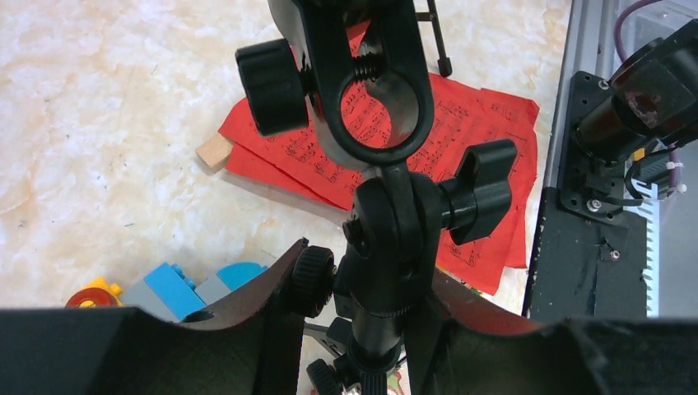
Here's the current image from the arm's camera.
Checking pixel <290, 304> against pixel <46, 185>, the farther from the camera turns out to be pixel <46, 185>.
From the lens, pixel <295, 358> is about 10.5 cm away.
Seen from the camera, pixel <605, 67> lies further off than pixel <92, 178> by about 14.3 cm.
